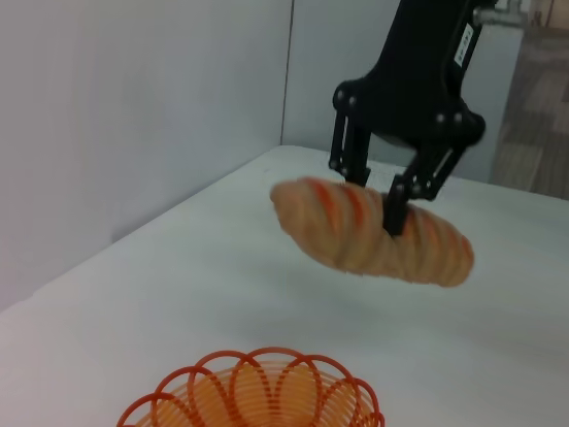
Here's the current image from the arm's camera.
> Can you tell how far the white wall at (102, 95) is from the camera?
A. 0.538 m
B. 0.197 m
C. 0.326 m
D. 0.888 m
A
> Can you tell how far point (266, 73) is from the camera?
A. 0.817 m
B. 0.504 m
A
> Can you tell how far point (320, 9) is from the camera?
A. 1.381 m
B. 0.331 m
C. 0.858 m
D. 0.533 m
C
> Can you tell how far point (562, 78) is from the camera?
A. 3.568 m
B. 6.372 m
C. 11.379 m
A
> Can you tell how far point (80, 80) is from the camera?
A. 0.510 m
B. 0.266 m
A
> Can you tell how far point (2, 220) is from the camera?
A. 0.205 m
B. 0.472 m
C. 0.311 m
B
